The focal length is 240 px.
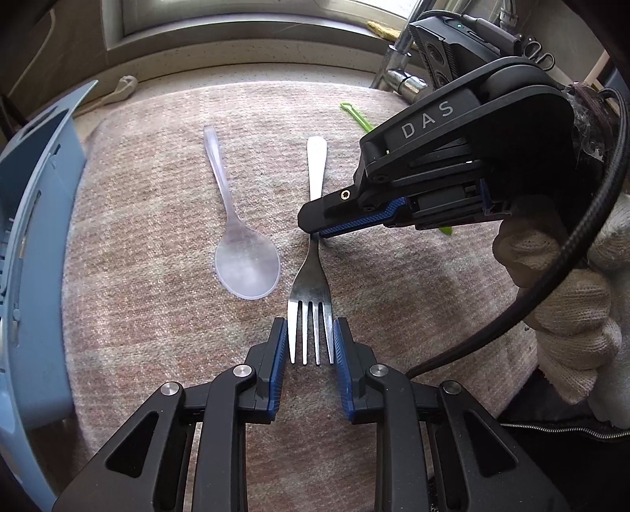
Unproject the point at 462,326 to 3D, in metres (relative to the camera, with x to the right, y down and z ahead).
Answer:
(0.113, 0.047, 0.149)

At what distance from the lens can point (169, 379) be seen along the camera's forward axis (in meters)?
0.10

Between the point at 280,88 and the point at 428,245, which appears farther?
the point at 280,88

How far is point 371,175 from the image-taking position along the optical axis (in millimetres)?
87

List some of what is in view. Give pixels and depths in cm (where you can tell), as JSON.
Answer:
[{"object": "pinkish woven mat", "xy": [158, 335], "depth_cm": 11.0}, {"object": "clear plastic spoon", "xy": [248, 264]}, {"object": "metal fork", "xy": [311, 276], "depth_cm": 13.9}, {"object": "light blue plastic rack", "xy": [32, 236]}, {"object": "chrome faucet", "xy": [398, 75], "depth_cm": 25.4}]

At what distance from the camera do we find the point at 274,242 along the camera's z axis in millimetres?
147

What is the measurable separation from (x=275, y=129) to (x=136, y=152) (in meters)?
0.13

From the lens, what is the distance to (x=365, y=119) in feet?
0.72

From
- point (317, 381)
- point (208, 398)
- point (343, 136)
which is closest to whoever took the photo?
point (208, 398)

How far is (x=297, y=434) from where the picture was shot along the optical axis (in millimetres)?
106

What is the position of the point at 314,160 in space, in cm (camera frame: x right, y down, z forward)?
(0.3, -8.0, 17.9)

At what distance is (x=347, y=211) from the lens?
0.399 feet

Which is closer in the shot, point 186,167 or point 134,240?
point 134,240

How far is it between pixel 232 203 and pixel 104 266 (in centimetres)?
9.9

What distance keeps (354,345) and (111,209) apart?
0.598 ft

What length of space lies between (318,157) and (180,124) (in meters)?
0.13

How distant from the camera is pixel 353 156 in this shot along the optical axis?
0.19m

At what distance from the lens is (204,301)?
12.4 cm
